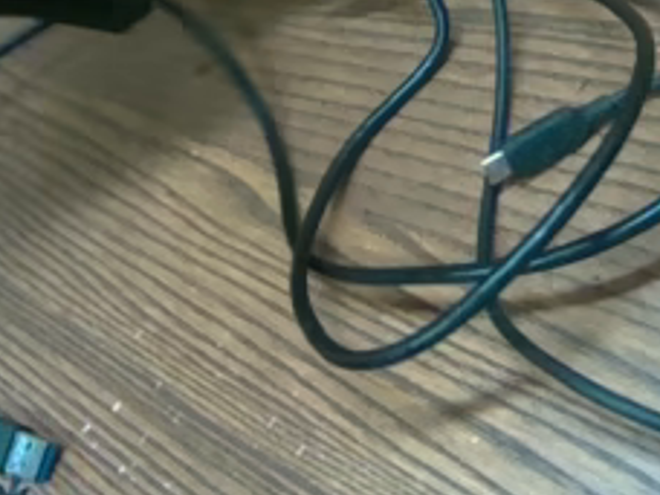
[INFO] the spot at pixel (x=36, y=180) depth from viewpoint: 14.0 inches.
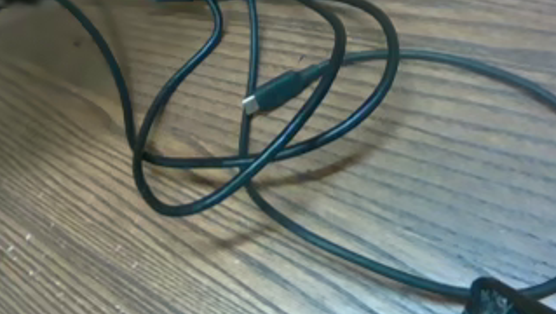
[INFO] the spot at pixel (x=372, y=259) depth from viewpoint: 9.5 inches.
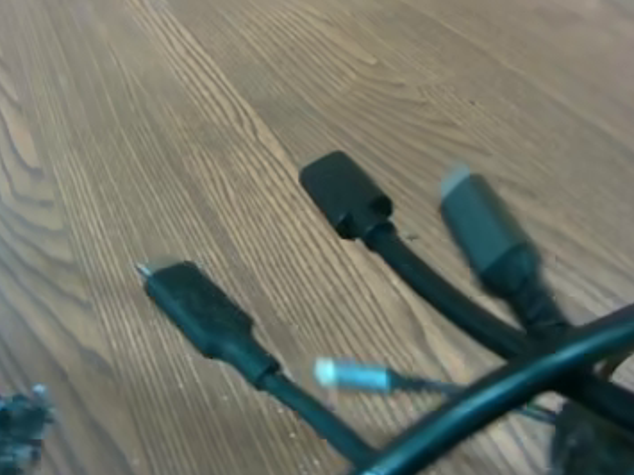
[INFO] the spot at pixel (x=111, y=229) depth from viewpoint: 14.4 inches.
